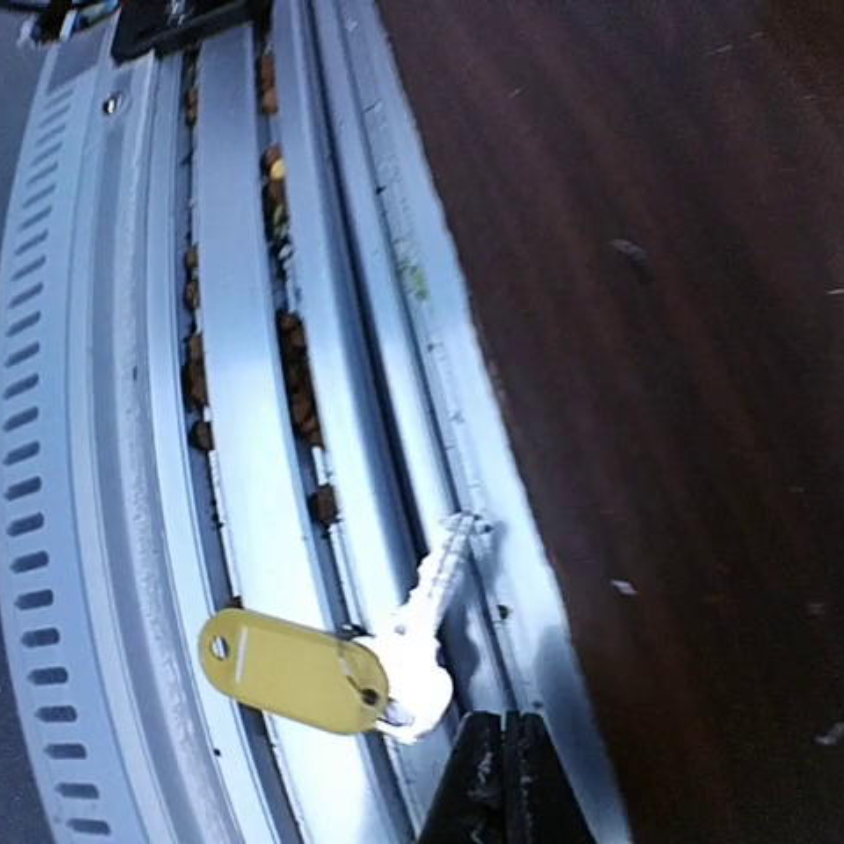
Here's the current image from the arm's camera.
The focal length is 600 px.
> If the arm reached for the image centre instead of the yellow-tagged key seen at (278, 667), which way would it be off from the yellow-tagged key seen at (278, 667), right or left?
right
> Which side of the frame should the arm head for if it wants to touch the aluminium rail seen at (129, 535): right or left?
left
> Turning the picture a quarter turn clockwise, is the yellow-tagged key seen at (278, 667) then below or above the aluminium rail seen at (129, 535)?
below
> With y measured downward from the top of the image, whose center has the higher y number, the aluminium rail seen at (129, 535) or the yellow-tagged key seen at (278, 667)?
the yellow-tagged key
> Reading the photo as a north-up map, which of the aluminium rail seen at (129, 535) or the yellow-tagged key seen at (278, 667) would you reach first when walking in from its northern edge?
the aluminium rail
